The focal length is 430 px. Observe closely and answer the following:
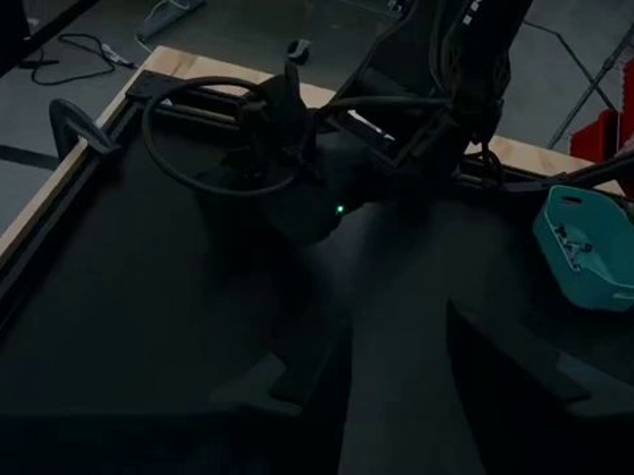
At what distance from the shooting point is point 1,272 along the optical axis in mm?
346

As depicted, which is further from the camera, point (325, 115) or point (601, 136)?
point (601, 136)

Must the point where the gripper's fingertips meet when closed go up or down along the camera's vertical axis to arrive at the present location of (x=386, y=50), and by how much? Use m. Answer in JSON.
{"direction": "up", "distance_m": 0.162}

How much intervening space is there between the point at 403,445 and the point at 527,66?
3.414 metres

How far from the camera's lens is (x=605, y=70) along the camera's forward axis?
1603 mm

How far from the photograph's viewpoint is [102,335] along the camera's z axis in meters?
0.339

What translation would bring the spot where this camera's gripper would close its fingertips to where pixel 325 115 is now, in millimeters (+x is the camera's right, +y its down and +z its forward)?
(-13, -115, 227)

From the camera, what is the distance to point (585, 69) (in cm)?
314.7

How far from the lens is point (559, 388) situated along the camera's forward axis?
58 millimetres

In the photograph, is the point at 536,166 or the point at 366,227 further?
the point at 536,166

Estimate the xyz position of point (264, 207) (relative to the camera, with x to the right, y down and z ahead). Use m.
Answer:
(-0.038, -0.022, 0.322)

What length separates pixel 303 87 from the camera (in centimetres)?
64.6

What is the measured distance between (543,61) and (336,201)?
3.633 metres

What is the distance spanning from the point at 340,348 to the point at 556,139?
226.2 centimetres

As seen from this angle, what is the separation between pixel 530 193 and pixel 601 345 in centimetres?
20.6

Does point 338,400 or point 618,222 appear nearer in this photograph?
point 338,400

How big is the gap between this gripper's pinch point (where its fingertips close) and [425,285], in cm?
34.3

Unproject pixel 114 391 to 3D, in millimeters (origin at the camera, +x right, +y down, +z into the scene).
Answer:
(-142, 109, 314)

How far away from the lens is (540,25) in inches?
143.54

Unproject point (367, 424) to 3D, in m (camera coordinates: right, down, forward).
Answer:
(0.040, 0.146, 0.330)

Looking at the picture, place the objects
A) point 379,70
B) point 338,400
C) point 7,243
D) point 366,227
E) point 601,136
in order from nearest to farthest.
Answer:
point 338,400 → point 379,70 → point 7,243 → point 366,227 → point 601,136

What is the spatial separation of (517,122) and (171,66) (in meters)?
2.337

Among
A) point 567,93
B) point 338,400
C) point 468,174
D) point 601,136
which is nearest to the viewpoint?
point 338,400

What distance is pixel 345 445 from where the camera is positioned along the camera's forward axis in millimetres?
316

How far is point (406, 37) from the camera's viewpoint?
0.314 metres

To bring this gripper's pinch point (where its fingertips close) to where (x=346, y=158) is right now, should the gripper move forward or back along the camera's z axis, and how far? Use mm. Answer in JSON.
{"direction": "forward", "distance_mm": 203}

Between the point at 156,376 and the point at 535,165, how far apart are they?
0.606 metres
